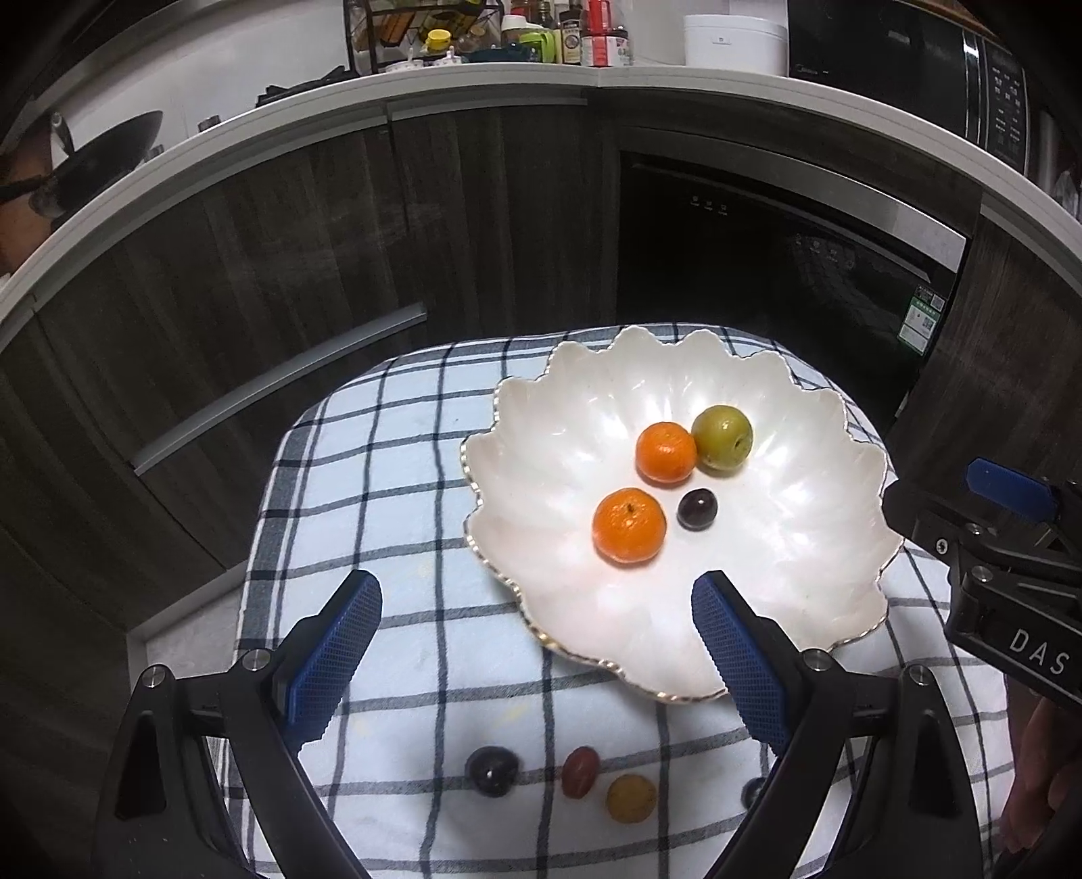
<question>Could you tell me the width of the large orange mandarin @ [629, 520]? A rough figure will do. Tell me briefly.</question>
<answer>Edge to edge, the large orange mandarin @ [629, 520] spans 0.04 meters.</answer>
<question>How far do you reckon the blueberry @ [696, 511] is from the green fruit @ [723, 435]? A rough figure will do. Tell me briefly.</question>
<answer>The blueberry @ [696, 511] and the green fruit @ [723, 435] are 0.06 meters apart.</answer>
